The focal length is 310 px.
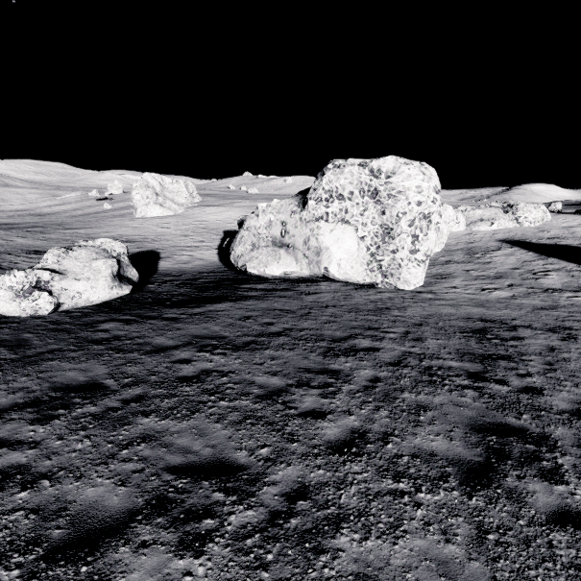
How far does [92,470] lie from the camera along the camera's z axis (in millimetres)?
4783

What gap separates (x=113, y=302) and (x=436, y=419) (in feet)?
46.2

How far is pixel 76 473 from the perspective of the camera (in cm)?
469

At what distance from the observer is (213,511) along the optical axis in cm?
427

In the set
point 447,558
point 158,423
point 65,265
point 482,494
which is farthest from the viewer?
point 65,265

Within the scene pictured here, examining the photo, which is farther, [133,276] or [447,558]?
[133,276]

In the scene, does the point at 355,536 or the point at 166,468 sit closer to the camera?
the point at 355,536

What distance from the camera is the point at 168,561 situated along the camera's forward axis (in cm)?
362

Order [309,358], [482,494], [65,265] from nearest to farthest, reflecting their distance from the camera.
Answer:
[482,494] < [309,358] < [65,265]

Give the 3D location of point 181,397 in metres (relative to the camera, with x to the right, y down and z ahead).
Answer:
(-2.45, 2.40, 6.90)

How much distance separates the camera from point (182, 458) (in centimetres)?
514

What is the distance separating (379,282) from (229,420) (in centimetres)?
1410

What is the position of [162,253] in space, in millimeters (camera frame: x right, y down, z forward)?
(-14213, -4185, 33845)

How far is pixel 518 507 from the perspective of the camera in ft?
15.3

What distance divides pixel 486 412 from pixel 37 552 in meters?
8.13

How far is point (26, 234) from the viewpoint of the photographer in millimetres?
36338

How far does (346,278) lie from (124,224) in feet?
141

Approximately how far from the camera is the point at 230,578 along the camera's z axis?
350 centimetres

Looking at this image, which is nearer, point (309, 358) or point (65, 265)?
point (309, 358)

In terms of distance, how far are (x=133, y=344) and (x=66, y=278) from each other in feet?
19.3

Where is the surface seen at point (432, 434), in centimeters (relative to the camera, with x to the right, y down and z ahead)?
(280, 284, 615)

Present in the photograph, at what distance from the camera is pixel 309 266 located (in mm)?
18255

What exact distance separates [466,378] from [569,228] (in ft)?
116
